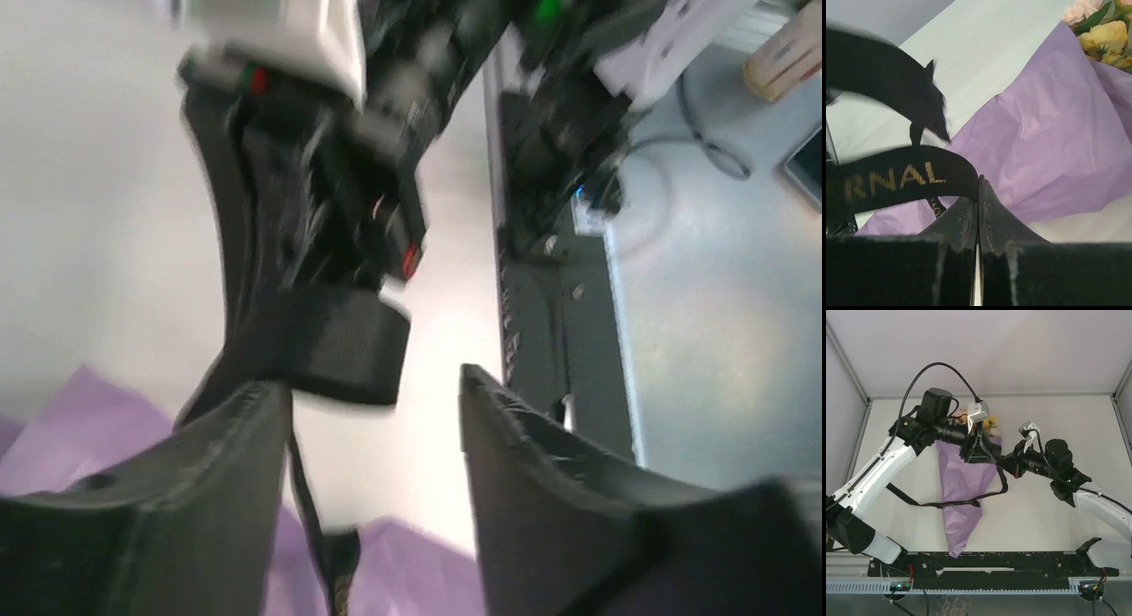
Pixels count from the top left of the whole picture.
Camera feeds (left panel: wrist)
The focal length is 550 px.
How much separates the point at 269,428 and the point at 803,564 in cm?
9.6

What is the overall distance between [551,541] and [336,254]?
0.160 m

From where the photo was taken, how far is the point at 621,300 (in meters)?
0.559

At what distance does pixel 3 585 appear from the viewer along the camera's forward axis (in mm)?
39

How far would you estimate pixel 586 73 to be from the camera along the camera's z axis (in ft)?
1.433

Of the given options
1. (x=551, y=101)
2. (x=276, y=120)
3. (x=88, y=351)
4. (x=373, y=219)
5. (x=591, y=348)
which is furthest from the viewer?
(x=591, y=348)

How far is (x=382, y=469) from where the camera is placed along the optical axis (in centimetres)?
43.8

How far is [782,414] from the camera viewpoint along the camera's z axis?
56.6 cm

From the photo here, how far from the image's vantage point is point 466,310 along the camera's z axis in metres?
0.509

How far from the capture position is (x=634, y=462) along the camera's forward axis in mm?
500

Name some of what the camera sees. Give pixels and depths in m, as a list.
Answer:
- paper [75,411]: 0.312 m
- ribbon [336,558]: 0.359 m

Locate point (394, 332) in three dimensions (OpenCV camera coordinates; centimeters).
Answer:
(-0.6, 0.8, 19.5)

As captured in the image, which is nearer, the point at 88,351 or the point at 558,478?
the point at 558,478

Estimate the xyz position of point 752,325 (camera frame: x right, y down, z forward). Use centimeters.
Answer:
(35.6, 1.8, 59.5)

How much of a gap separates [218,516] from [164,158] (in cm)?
46.5

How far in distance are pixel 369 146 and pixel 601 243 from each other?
0.454 m

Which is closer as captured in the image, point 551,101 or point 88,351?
point 88,351

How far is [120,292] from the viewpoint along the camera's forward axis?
42.3 centimetres
